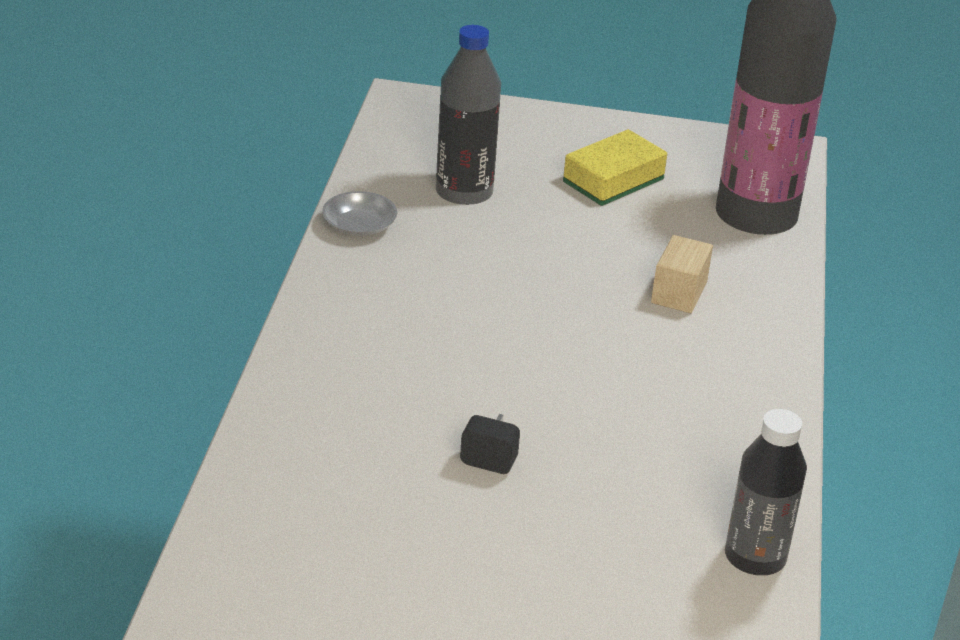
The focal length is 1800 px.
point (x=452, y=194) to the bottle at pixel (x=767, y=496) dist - 0.6 meters
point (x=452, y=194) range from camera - 1.9 meters
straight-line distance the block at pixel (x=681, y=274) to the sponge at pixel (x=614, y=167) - 0.2 meters
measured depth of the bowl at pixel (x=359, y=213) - 1.9 meters
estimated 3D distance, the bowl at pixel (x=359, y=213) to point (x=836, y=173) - 1.9 meters
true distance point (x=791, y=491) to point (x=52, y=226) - 2.1 meters
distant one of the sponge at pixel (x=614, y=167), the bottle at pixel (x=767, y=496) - The sponge
